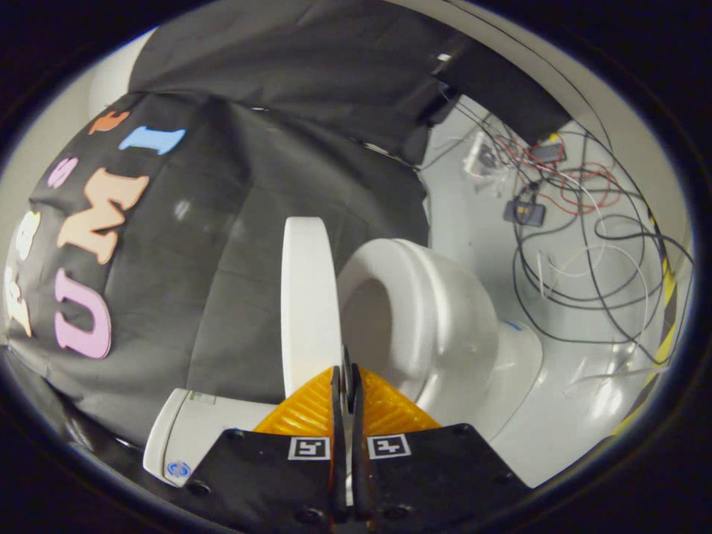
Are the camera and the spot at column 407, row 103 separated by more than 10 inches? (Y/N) Y.
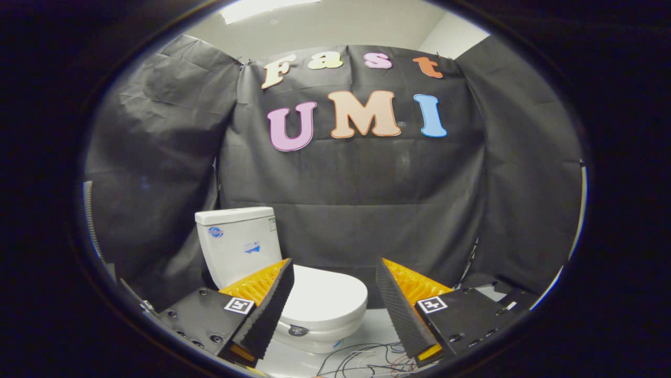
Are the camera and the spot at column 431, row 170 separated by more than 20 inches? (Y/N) Y.
